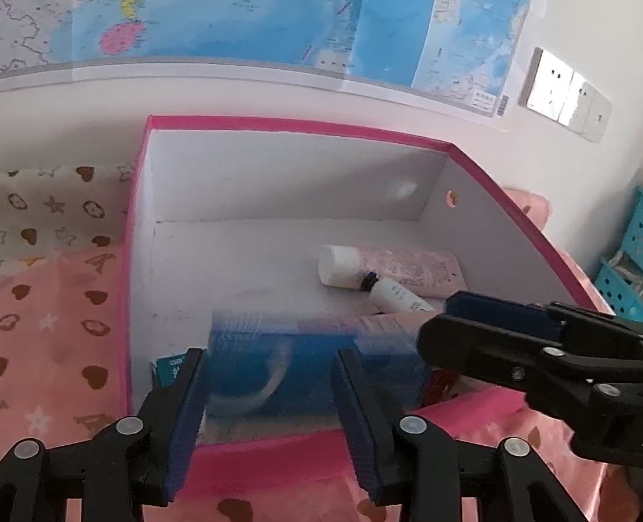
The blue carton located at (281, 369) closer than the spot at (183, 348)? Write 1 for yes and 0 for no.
1
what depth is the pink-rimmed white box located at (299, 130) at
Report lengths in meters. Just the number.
0.281
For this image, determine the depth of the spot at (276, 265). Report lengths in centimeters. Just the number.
29.9
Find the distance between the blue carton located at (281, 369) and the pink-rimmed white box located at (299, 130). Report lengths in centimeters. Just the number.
21.7
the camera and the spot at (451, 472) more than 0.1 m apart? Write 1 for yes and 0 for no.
0
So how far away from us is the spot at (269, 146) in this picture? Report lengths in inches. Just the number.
11.1
